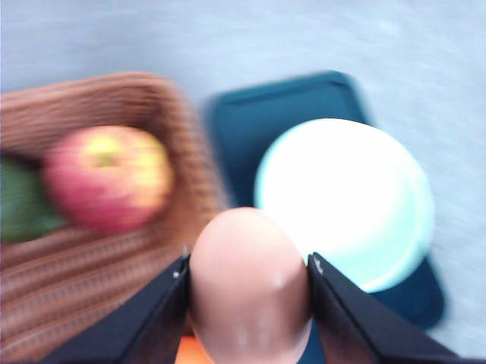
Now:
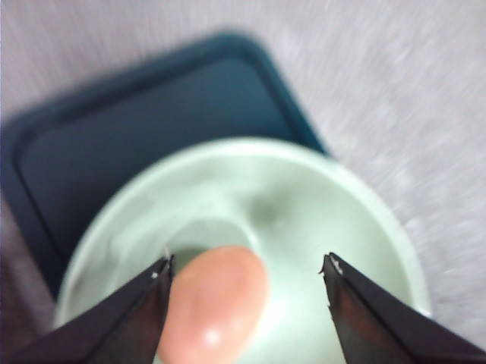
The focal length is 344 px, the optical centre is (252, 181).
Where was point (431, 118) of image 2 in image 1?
[444, 142]
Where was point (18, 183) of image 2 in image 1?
[216, 129]
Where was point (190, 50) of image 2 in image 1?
[311, 75]
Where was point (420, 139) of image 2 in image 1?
[435, 152]
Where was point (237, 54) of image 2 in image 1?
[336, 83]
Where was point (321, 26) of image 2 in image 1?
[385, 75]
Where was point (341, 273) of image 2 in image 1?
on the gripper
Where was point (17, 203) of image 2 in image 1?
[215, 140]
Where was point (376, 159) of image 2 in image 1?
[408, 159]
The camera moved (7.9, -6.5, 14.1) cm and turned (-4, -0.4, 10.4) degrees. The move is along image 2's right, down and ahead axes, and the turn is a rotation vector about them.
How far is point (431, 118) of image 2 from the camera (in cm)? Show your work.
Match in image 1: (444, 142)
Lens distortion: small
Without the rotation = (444, 142) rotated by (4, 0.4, -10.4) degrees = (437, 82)
Shift in y = 82 - 118 = -36 px
Pixels from centre = 82 - 181 = -99 px
Depth = (focal length * move down - pixels from centre * move ahead) / shift = (344 * (-6.5) - (-99) * 14.1) / (-36) = (-2236 - (-1395.9)) / (-36) = -840.1 / (-36) = 23.3 cm
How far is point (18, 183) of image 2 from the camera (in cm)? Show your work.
Match in image 1: (216, 129)
Lens distortion: small
Without the rotation = (216, 129) rotated by (4, 0.4, -10.4) degrees = (207, 112)
Shift in x = 207 - 18 = 189 px
Pixels from centre = 207 - 252 = -45 px
Depth = (focal length * move right - pixels from centre * move ahead) / shift = (344 * 7.9 - (-45) * 14.1) / 189 = (2717.6 - (-634.5)) / 189 = 3352.1 / 189 = 17.7 cm
